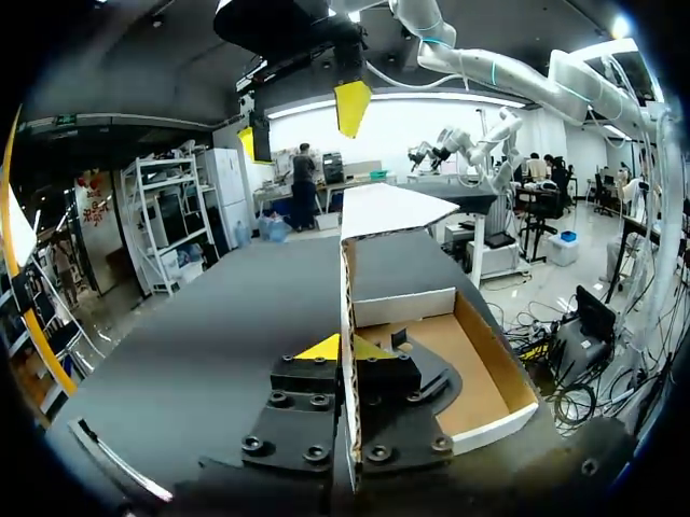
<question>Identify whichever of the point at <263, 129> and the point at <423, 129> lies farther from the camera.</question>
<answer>The point at <423, 129>.</answer>
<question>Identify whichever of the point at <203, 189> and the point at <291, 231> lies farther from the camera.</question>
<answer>The point at <291, 231>.</answer>
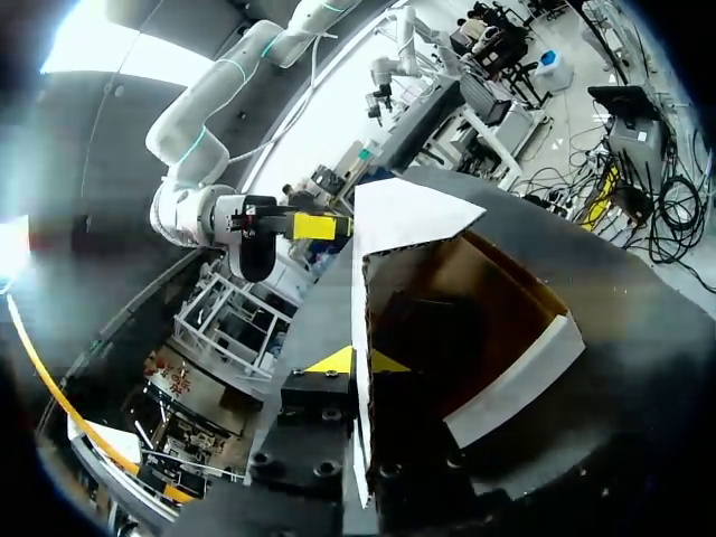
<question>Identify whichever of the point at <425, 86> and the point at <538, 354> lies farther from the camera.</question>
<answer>The point at <425, 86>.</answer>
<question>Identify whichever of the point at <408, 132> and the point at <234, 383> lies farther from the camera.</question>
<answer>The point at <234, 383>.</answer>
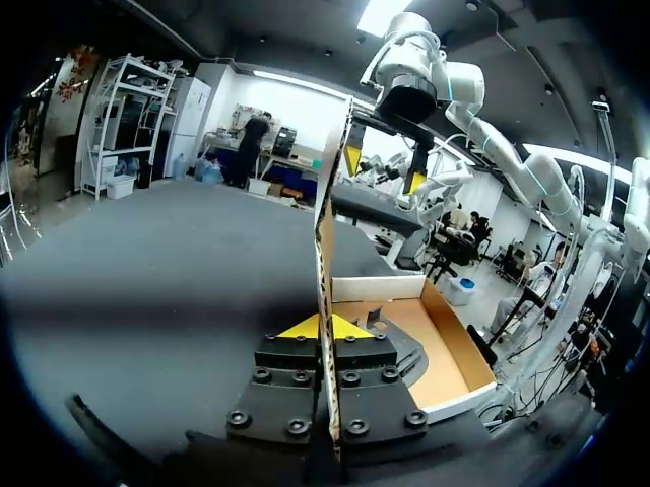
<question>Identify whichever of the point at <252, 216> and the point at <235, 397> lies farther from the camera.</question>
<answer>The point at <252, 216>.</answer>
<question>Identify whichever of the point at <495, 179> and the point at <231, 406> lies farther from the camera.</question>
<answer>The point at <495, 179>.</answer>
